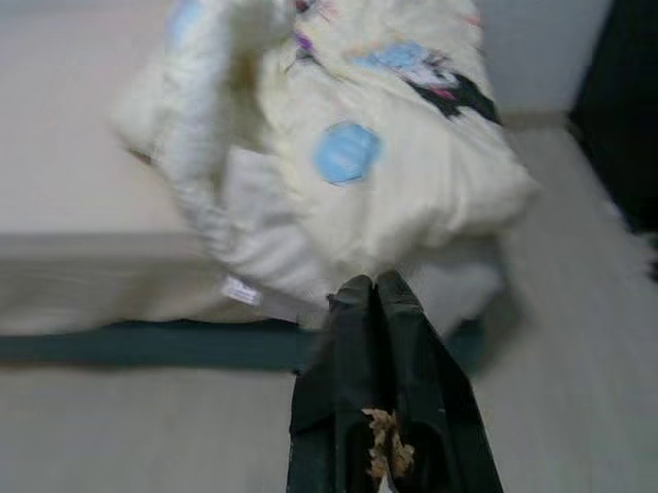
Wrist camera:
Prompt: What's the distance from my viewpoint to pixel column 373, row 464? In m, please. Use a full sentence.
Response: The distance between the lens and pixel column 373, row 464 is 0.063 m.

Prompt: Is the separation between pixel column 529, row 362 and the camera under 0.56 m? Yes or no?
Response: no

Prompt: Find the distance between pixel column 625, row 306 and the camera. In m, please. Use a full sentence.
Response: From the viewpoint of this photo, pixel column 625, row 306 is 0.894 m away.

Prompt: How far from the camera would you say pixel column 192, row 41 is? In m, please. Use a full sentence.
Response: Relative to the camera, pixel column 192, row 41 sits at a depth of 0.499 m.

